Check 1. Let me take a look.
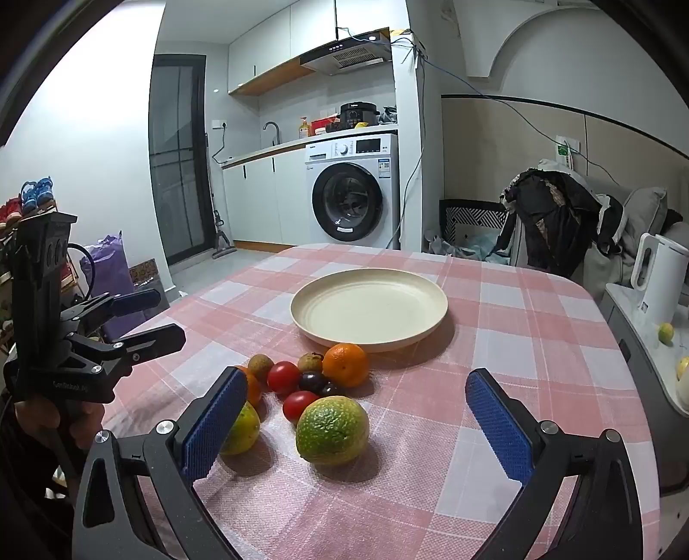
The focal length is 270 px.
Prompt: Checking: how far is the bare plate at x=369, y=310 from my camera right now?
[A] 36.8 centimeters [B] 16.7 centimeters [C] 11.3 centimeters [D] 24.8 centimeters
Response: A

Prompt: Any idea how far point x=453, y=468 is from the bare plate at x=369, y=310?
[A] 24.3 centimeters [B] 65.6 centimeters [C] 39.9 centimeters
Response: A

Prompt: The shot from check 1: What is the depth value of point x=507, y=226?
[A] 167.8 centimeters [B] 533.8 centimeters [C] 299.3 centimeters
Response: A

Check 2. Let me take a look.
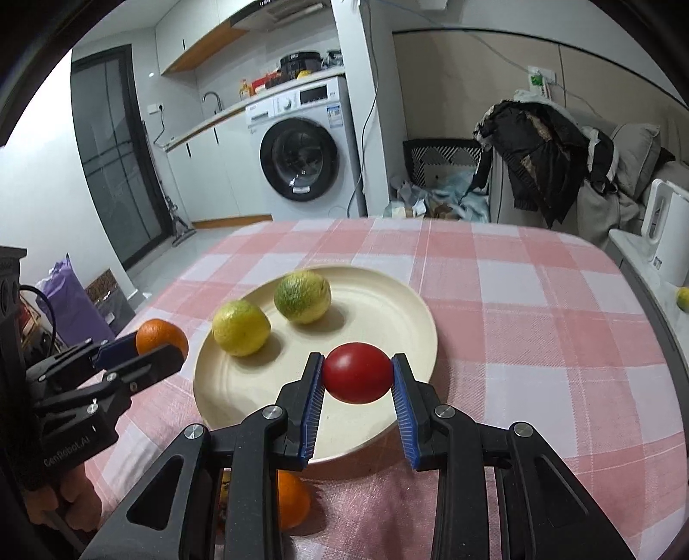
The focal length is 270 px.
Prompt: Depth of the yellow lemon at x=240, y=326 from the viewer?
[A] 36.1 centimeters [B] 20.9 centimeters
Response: B

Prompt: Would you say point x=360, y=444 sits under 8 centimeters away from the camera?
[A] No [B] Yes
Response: A

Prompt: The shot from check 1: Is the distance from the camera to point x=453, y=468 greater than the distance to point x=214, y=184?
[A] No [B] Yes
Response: A

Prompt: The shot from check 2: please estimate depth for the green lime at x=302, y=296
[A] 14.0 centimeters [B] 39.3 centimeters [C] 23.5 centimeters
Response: C

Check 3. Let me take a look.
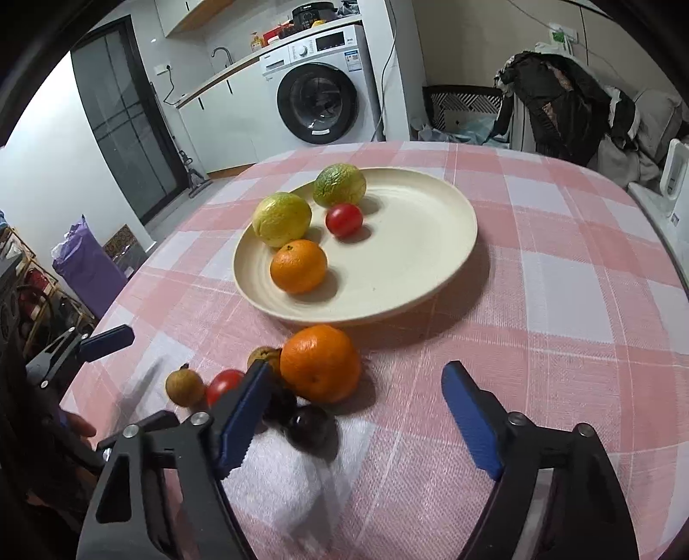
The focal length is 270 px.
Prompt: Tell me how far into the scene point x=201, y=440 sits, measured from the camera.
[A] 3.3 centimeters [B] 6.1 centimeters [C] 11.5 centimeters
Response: B

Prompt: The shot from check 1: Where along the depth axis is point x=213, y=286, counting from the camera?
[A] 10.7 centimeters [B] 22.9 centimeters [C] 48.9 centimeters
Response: C

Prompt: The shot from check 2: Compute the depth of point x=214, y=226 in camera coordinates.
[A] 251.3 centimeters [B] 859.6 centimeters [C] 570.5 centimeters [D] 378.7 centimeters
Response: A

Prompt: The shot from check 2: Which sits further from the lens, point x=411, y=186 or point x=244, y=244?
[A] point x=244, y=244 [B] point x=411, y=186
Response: B

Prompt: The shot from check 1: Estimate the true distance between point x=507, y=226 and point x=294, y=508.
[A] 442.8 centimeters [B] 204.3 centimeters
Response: B

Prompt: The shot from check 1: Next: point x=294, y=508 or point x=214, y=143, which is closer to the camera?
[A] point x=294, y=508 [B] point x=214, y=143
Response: A

